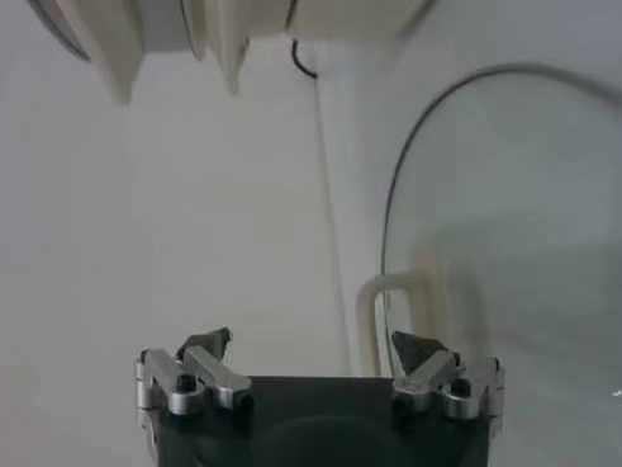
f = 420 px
How far is point <153, 100> from me, looking through this camera? (Unit: centimetres) Tell me briefly. It's roughly 54.5 cm from the lens.
Which sits closer to the camera, point <398, 300> or point <332, 212>, in this frame? Tell me briefly. Closer: point <398, 300>
Which is nearer to the camera, would you say: point <558, 425> or point <101, 277>? Tell me briefly. Point <558, 425> sits closer.
From the camera, how far is point <98, 435>? (Unit: centimetres) Tell me briefly. 49.3 cm from the camera.
Can you tell if point <330, 325> is more than 20 cm away from the camera? Yes.
Find the real distance, not the image one, between point <98, 435> and point <332, 212>. (Unit: centimetres) Tell me briefly. They're about 40.3 cm apart.
